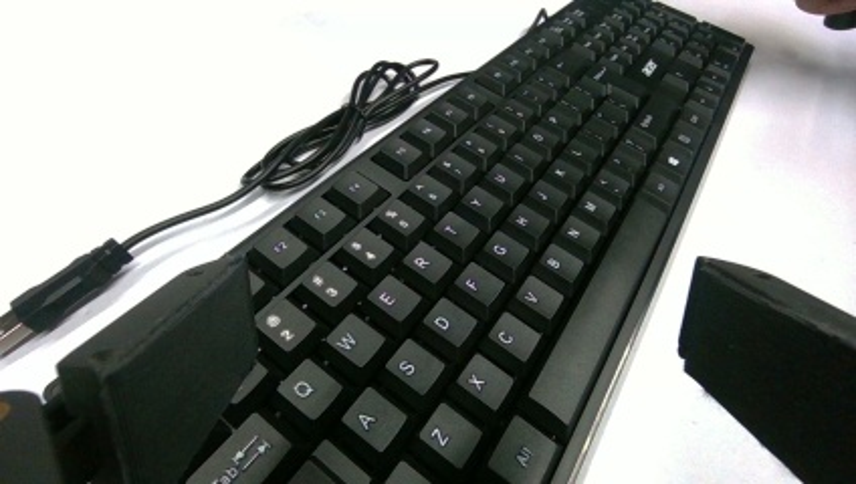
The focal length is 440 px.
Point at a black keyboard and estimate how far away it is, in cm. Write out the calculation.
Pixel: (455, 271)
Edge pixels: (310, 194), (634, 329)
Span in the image = √((634 - 310)² + (329 - 194)²) = 351 px
True span ≈ 12.9 cm
Distance = focal length · true span / span in the image = 440 · 12.9 / 351 = 16.2 cm
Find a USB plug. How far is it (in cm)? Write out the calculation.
Pixel: (61, 295)
Edge pixels: (49, 281), (70, 313)
Span in the image = √((70 - 49)² + (313 - 281)²) = 38 px
True span ≈ 1.2 cm
Distance = focal length · true span / span in the image = 440 · 1.2 / 38 = 13.9 cm
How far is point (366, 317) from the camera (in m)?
0.142
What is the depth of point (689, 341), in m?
0.083
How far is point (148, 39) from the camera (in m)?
0.251
